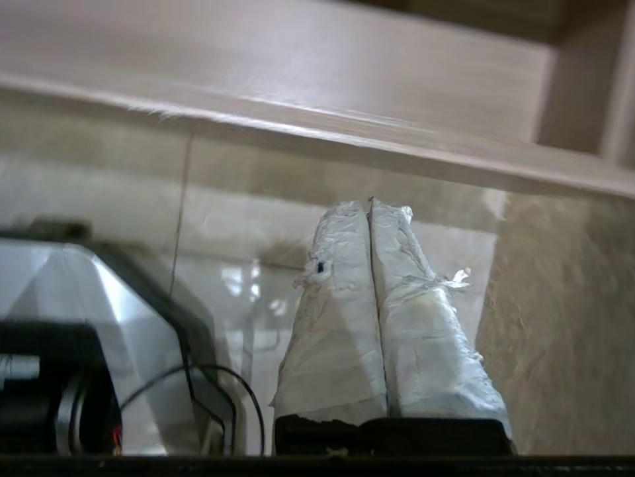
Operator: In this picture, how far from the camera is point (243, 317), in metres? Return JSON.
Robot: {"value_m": 0.769}
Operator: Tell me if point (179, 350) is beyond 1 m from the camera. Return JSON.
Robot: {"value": false}
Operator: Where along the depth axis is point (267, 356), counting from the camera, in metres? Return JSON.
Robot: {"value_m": 0.782}
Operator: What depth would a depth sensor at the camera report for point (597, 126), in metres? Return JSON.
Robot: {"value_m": 0.403}
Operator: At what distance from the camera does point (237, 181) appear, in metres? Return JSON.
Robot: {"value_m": 0.737}
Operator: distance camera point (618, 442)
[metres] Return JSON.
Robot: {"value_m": 0.469}
